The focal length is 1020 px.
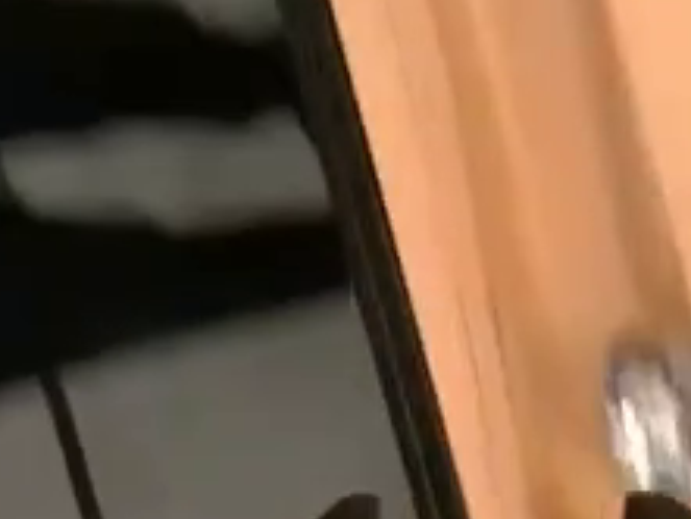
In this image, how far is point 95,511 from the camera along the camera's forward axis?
5.563ft

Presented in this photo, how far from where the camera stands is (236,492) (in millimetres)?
1475

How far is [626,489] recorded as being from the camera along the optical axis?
0.295 meters

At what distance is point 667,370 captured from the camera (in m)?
0.284

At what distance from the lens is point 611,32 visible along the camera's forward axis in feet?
0.946

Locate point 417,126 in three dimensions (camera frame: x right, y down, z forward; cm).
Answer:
(2.4, -4.3, 33.6)

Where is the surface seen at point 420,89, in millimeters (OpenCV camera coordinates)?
(25, -54, 334)

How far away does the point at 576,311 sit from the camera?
11.90 inches

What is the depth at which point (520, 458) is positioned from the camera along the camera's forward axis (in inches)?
12.59

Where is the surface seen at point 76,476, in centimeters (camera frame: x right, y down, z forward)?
(-44.5, 36.5, 169.4)

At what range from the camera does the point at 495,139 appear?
0.316m

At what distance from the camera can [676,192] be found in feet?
0.914
